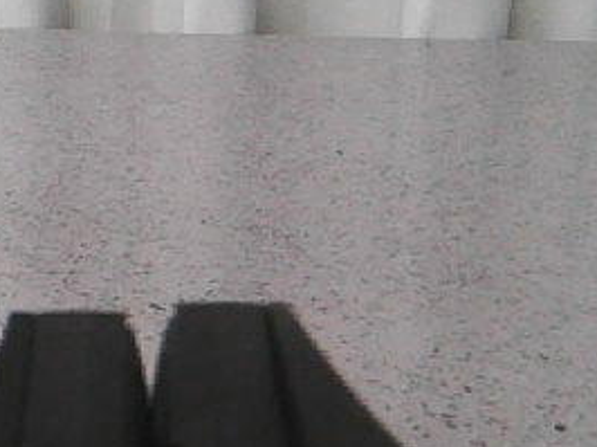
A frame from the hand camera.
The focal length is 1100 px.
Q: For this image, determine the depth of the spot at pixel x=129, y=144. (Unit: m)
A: The camera is 0.511 m from the spot at pixel x=129, y=144.
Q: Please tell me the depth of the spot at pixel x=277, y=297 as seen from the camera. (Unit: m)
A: 0.388 m.
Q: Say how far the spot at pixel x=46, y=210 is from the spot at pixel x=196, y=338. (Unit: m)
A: It comes to 0.348 m.
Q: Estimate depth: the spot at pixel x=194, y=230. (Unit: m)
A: 0.432 m.
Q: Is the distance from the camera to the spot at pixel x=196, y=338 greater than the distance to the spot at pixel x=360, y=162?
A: Nope
